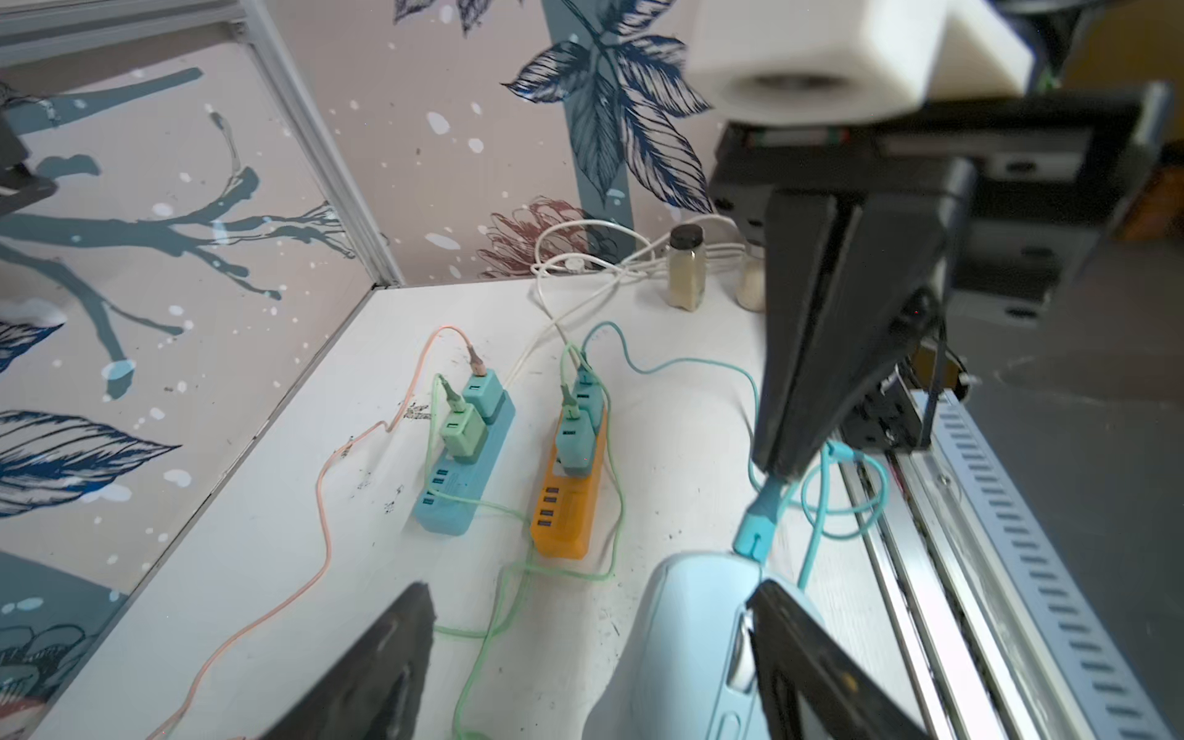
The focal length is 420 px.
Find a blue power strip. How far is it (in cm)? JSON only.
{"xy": [458, 479], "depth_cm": 42.5}
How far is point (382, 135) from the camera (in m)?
0.673
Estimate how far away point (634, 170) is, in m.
0.657
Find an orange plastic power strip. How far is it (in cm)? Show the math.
Position in the image: (561, 525)
Edge pixels: (544, 479), (598, 488)
Span in the image = √((598 − 544)² + (488 − 479)²) = 55 px
True span ≈ 5.2 cm
Distance = focal length × true span ÷ span in the image = 420 × 5.2 ÷ 55 = 39.7 cm
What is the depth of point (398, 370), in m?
0.614
